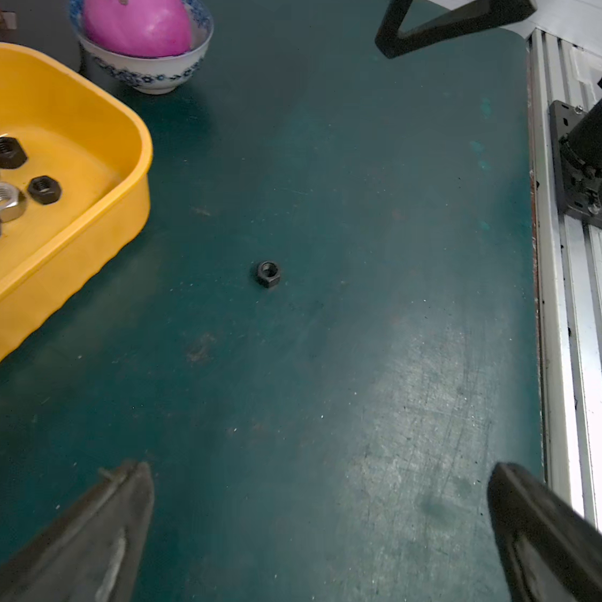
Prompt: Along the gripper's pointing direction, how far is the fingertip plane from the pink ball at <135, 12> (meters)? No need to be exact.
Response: 0.27

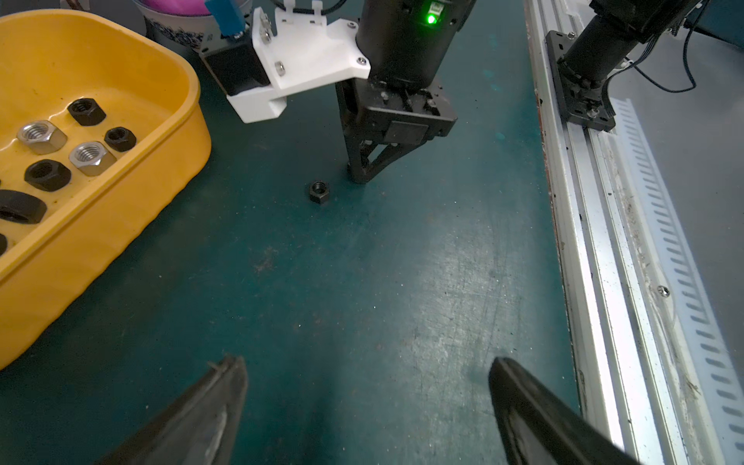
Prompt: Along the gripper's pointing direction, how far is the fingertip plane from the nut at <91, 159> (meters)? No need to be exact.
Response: 0.15

